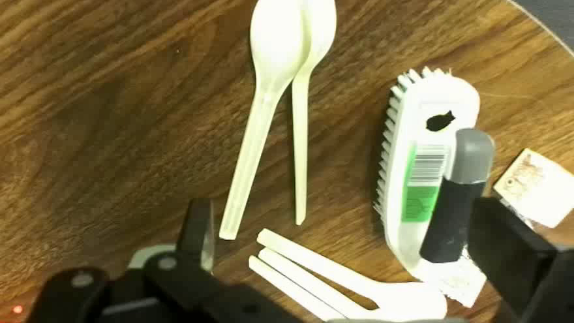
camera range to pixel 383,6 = 23.7 centimeters.
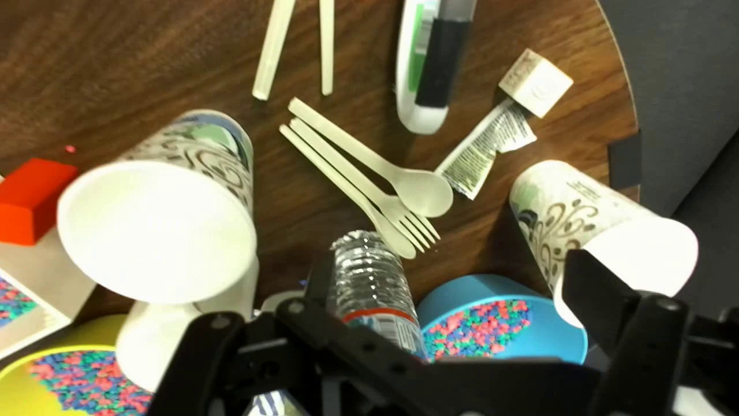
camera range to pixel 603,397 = 7.5 centimeters.
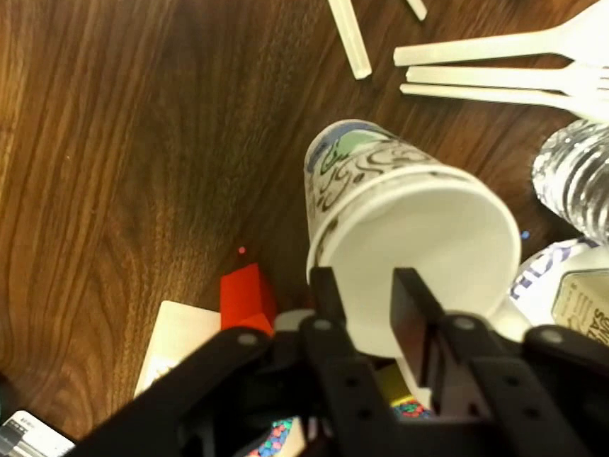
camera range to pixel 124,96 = 29.5 centimeters.
